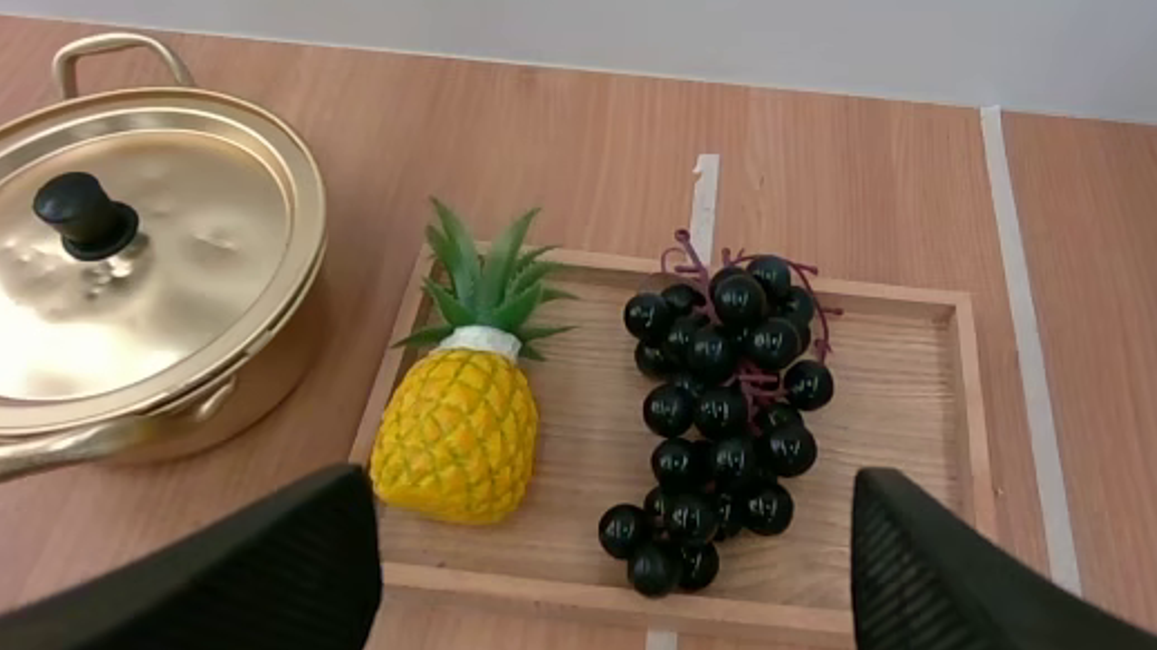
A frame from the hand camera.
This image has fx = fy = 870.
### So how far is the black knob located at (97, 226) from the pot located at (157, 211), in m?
about 0.025m

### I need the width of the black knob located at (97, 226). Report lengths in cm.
about 2.2cm

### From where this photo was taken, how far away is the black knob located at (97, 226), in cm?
about 32.5cm

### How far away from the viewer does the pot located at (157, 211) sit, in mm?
about 348mm

